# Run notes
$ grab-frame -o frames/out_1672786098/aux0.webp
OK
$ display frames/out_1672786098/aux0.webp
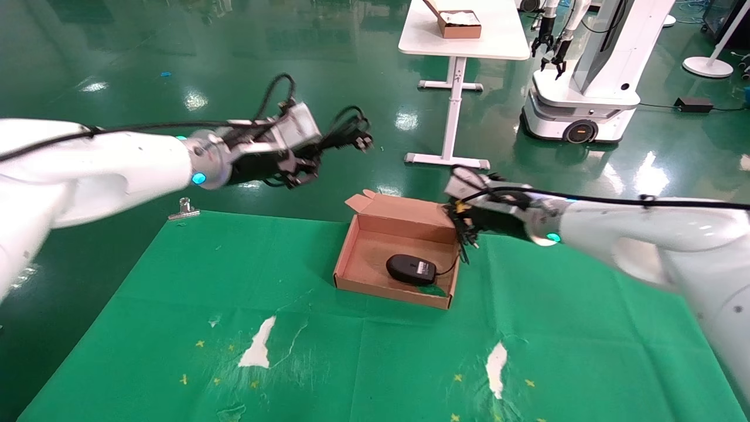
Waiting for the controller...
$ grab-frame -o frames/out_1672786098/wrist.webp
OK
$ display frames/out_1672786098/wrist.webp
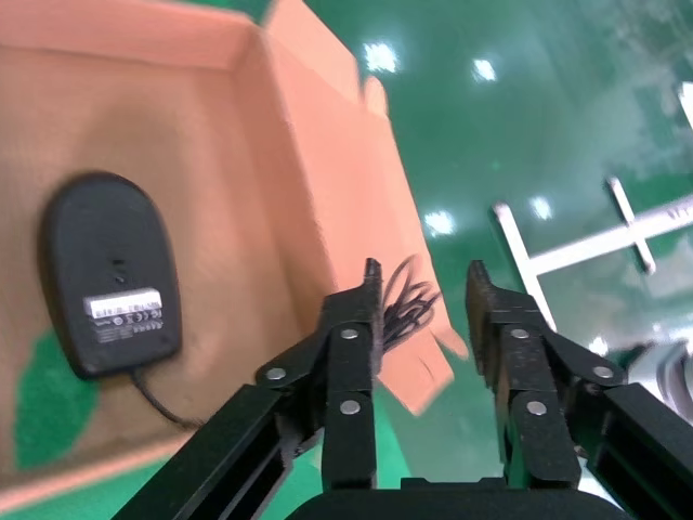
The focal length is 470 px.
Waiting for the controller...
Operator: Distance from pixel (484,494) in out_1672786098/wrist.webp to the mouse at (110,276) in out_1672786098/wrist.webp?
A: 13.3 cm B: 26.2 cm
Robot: B
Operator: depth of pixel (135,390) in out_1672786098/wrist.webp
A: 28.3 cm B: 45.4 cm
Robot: A
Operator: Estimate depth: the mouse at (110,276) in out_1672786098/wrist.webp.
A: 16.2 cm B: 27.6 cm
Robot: B
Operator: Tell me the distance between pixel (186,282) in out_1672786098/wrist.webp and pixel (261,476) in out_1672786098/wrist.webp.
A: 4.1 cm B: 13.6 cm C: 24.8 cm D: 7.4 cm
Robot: C
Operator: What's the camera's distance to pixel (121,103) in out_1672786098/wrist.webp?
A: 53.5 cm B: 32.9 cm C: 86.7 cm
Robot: B
